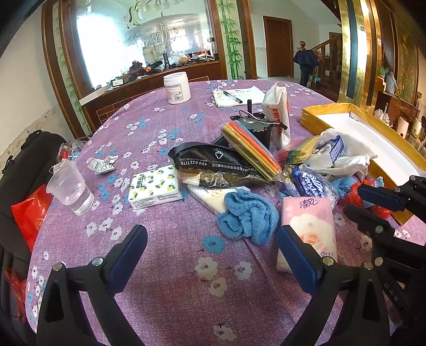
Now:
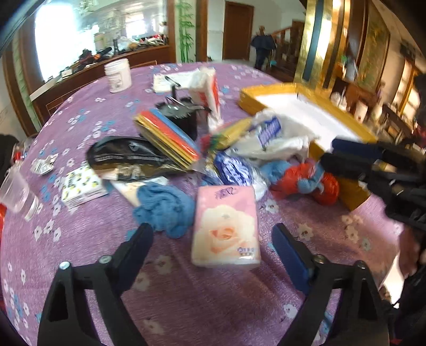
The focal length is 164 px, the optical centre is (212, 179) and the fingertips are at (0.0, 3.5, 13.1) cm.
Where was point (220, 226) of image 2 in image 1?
[305, 232]
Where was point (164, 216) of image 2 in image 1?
[255, 223]
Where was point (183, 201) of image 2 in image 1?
[271, 209]
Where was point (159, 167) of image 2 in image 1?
[243, 177]
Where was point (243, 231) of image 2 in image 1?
[325, 237]
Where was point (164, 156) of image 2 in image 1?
[249, 167]
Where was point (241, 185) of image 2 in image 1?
[319, 197]
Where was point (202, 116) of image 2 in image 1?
[274, 132]
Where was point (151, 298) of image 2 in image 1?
[227, 303]
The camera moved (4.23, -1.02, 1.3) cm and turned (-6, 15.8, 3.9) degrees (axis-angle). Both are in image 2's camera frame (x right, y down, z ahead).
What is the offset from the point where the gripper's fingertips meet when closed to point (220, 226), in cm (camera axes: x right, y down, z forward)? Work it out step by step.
In image 1: (305, 232)
Lens distortion: too large to triangulate
Estimated depth ≈ 13.4 cm
Right of the camera ≈ 0.6 cm
Down from the camera ≈ 4.0 cm
From the fingertips = (right, down, depth) − fingertips = (0.6, 4.0, 13.4) − (0.0, 3.5, 13.1) = (0.6, 0.5, 0.3) cm
Between the fingers? yes
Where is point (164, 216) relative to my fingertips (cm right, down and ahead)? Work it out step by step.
In image 1: (255, 223)
Lens distortion: too large to triangulate
Estimated depth ≈ 13.6 cm
Right of the camera ≈ -4.2 cm
Down from the camera ≈ 3.3 cm
From the fingertips = (right, down, depth) − fingertips = (-4.2, 3.3, 13.6) − (0.0, 3.5, 13.1) = (-4.2, -0.2, 0.5) cm
Between the fingers? maybe
